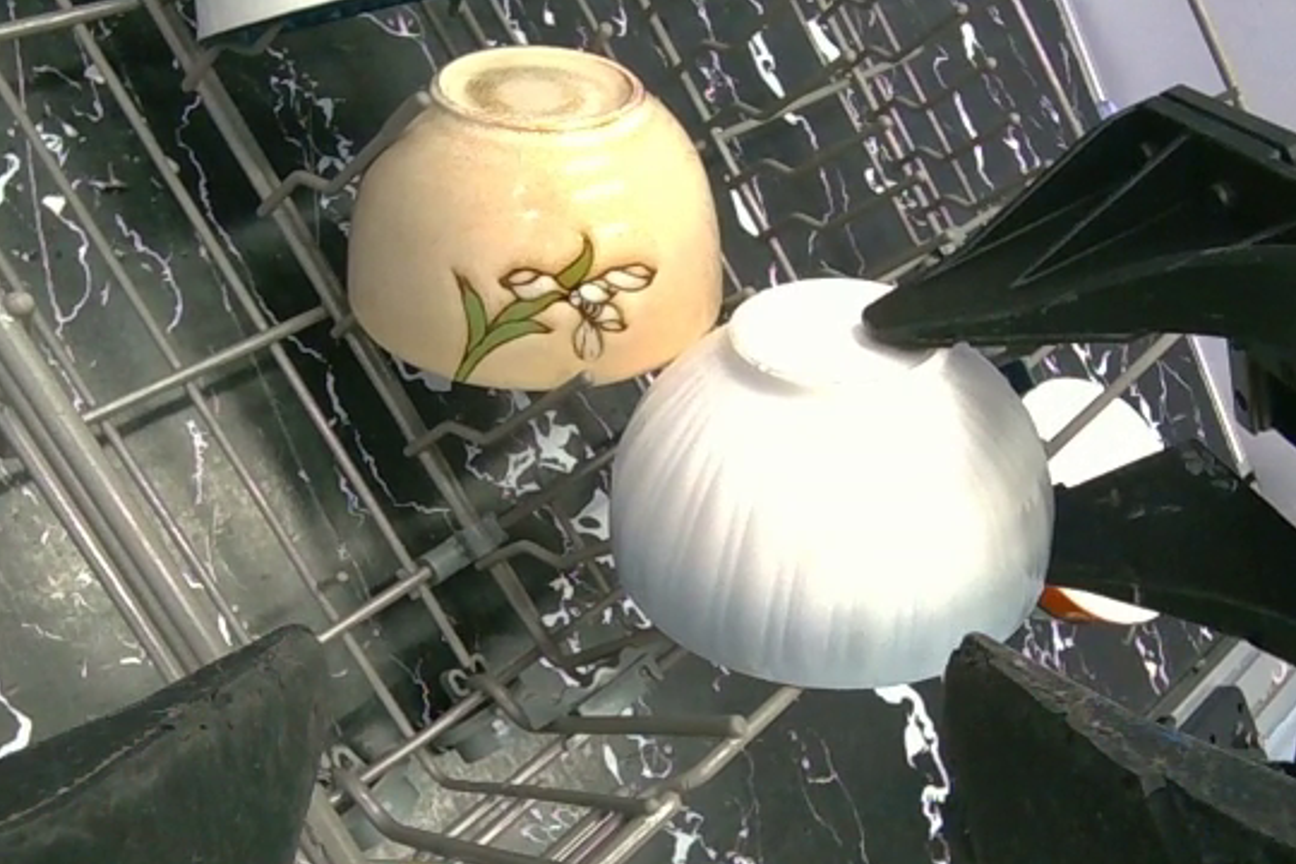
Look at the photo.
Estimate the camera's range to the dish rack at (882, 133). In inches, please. 21.9 in
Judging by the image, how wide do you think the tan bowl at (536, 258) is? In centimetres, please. 10.2 cm
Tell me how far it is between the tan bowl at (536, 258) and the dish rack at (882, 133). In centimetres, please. 35.4 cm
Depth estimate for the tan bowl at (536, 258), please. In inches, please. 10.6 in
